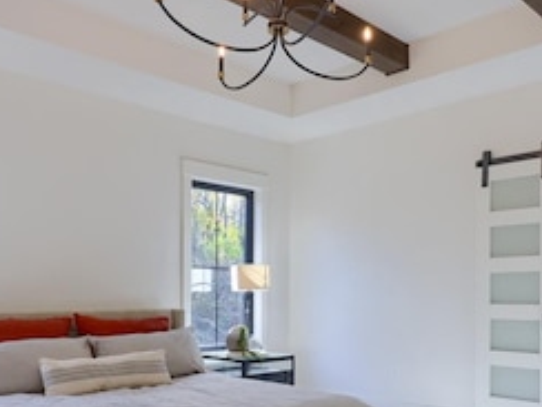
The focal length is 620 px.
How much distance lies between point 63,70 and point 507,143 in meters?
3.35

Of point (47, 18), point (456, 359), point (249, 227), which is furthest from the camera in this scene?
point (249, 227)

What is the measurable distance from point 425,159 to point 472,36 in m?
1.20

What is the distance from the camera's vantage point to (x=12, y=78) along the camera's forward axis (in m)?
4.52

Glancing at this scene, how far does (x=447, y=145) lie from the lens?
5.33 metres

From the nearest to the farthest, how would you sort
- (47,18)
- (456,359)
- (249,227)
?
1. (47,18)
2. (456,359)
3. (249,227)

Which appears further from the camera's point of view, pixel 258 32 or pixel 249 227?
pixel 249 227

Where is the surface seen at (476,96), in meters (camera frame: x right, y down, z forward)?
(1.64, -0.82, 5.18)

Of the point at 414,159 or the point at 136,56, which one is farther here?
the point at 414,159

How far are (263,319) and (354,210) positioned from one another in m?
1.37

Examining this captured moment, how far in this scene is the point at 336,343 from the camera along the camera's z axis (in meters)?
5.94

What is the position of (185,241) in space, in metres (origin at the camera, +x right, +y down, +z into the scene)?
(-0.75, 0.35, 5.41)

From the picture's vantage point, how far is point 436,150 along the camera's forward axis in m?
5.41

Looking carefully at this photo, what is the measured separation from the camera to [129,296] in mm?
4998

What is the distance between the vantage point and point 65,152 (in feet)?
15.6

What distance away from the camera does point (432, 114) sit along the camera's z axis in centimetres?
549

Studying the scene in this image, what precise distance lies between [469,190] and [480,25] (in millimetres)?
1277

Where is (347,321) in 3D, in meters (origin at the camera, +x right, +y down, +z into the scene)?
(0.73, 1.15, 5.88)

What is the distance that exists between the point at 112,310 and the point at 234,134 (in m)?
2.11

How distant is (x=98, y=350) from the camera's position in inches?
155

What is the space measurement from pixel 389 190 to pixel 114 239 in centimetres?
246

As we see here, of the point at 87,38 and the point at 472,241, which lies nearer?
the point at 87,38

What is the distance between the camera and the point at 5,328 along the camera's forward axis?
3.87 m
